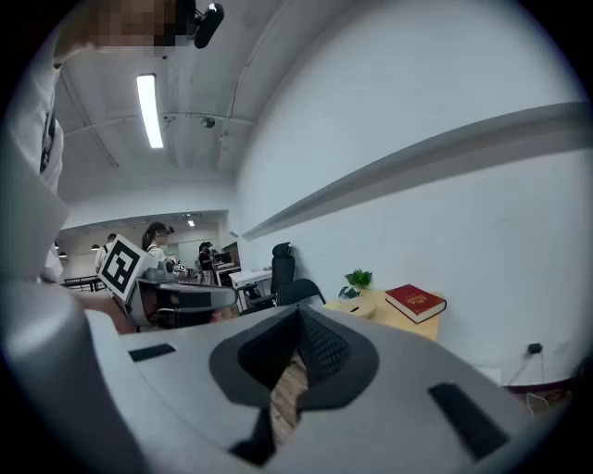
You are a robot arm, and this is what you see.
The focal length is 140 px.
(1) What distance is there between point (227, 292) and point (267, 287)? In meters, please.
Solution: 2.33
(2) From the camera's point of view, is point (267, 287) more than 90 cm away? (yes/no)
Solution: Yes
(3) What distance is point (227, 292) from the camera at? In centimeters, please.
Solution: 16
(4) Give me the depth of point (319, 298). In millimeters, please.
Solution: 1320
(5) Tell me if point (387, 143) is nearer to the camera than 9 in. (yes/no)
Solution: No
